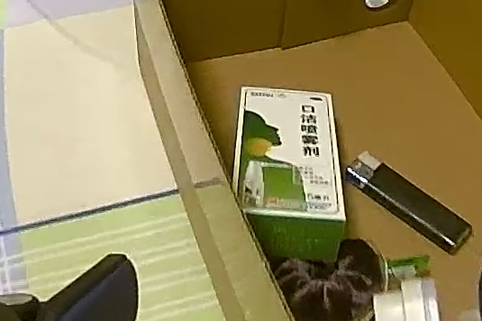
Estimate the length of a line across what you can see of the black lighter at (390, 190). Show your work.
Actual size ≈ 8.2 cm
Endpoints: (351, 162), (464, 242)
Size in pixels = √((464 − 351)² + (242 − 162)²) = 138 px
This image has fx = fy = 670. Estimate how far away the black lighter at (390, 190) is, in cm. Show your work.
Depth = focal length × actual size / size in pixels = 670 × 8.2 / 138 = 39.8 cm
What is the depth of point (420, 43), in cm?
49.9
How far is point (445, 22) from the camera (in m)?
0.470
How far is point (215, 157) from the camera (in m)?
0.243
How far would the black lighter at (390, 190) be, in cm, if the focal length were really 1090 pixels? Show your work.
Depth = focal length × actual size / size in pixels = 1090 × 8.2 / 138 = 64.8 cm
